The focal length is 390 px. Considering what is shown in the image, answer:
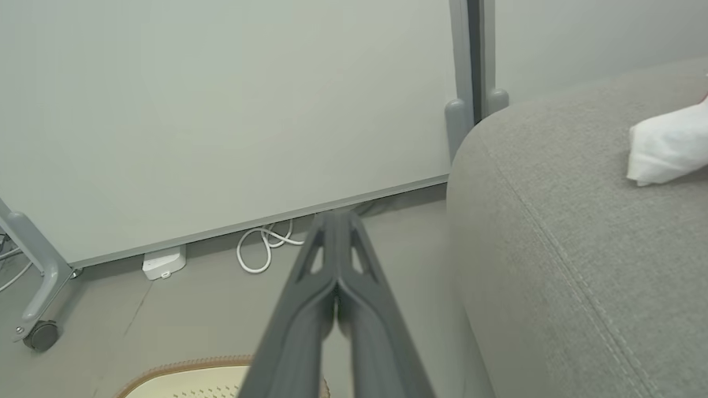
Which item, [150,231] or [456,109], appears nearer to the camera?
[456,109]

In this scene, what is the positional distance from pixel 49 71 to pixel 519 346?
2.693 ft

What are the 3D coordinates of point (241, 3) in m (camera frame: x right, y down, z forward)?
(-0.183, -0.317, 0.619)

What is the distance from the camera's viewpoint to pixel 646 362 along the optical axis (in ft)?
0.649

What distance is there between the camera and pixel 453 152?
0.804 meters

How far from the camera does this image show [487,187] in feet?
1.237

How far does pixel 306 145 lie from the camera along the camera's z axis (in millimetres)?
769

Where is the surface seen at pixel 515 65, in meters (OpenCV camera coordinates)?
(0.293, -0.245, 0.715)

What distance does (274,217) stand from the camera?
33.88 inches

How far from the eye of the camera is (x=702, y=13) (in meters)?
0.678

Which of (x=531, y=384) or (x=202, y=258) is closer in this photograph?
(x=531, y=384)

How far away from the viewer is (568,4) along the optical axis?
0.658 metres

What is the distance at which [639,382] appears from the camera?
0.642ft

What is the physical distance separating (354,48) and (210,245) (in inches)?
23.34

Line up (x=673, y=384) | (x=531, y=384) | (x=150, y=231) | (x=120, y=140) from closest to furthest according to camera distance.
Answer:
(x=673, y=384)
(x=531, y=384)
(x=120, y=140)
(x=150, y=231)

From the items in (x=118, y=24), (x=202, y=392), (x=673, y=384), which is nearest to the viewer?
(x=673, y=384)

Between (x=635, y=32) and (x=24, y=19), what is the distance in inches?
41.25

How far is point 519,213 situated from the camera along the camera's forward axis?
1.058 ft

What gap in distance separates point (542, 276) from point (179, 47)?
650 mm

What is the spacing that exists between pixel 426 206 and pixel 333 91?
34.5cm

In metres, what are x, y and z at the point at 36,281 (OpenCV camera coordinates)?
(-0.871, 0.227, 1.004)

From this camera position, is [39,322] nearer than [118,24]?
No

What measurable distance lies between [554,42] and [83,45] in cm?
81.8
